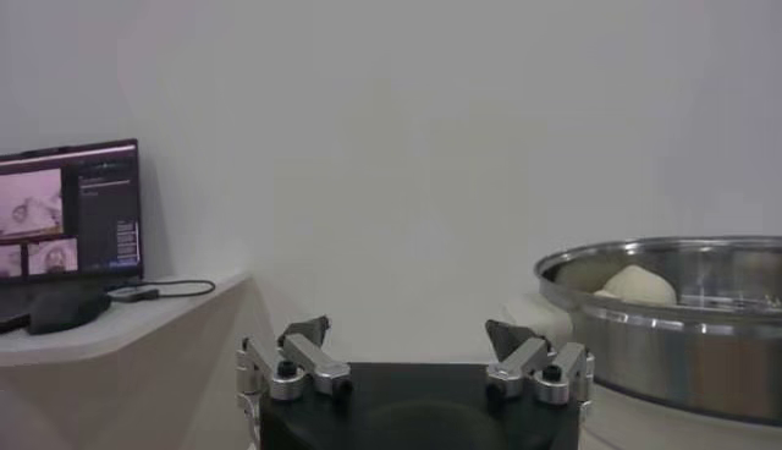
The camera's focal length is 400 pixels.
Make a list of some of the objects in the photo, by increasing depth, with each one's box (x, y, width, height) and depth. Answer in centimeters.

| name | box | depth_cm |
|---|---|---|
| stainless steel steamer pot | [535, 236, 247, 190] | 26.5 |
| white steamed bun | [595, 265, 82, 41] | 44.1 |
| black computer mouse | [27, 289, 84, 46] | 45.6 |
| black laptop | [0, 139, 143, 194] | 70.8 |

